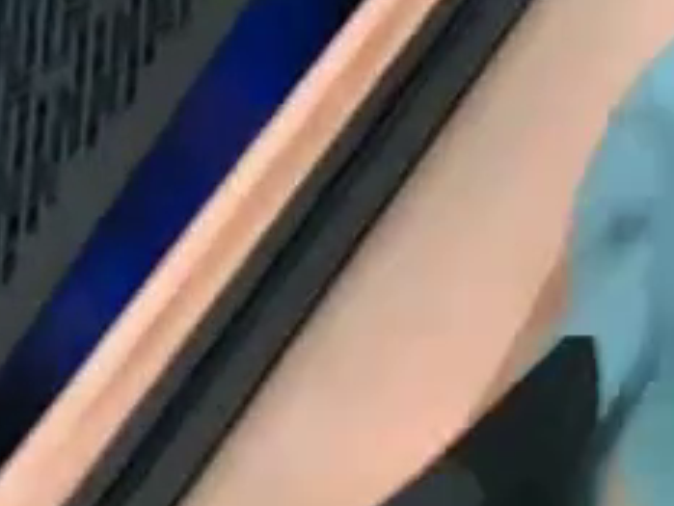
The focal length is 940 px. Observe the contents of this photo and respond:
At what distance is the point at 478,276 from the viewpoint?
27.1 cm

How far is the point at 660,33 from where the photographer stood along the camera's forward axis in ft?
0.938

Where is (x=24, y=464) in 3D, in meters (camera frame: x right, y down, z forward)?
(-0.077, 0.054, 0.268)

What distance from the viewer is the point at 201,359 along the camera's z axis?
10.27 inches

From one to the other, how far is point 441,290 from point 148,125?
30.3 cm

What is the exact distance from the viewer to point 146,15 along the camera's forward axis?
554 mm

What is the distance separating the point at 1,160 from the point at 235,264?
1.011 feet

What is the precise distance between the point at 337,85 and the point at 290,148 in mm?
25

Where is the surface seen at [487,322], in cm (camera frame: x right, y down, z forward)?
(4.3, 2.0, 26.7)

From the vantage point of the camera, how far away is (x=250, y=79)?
0.567 meters

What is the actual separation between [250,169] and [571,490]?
22.7cm

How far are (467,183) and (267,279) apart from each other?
6.4 cm

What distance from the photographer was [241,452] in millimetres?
265

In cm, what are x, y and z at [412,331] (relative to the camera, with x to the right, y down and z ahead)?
(2.2, 2.2, 26.9)

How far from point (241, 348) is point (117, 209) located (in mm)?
285

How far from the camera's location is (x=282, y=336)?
0.265m

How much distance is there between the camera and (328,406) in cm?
26.6

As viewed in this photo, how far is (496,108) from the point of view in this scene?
11.21 inches
